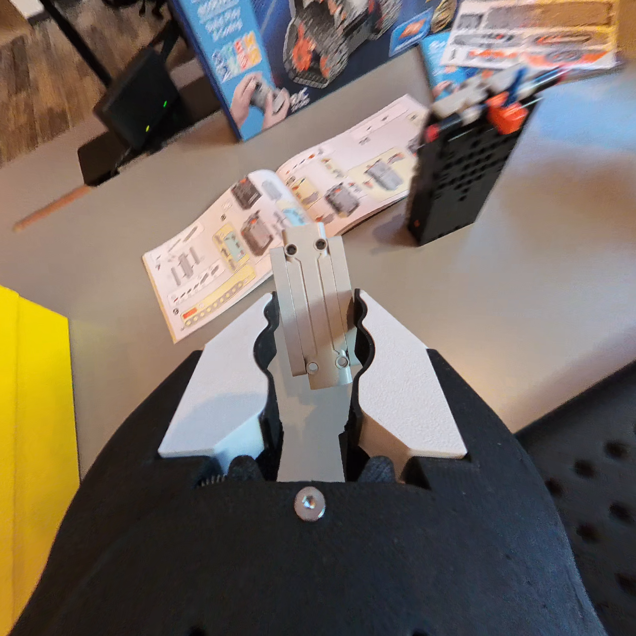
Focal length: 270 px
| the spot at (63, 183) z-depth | 15.6 inches. |
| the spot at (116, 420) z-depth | 9.7 inches. |
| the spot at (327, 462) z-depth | 7.9 inches. |
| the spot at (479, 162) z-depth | 7.1 inches. |
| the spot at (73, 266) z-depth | 13.0 inches. |
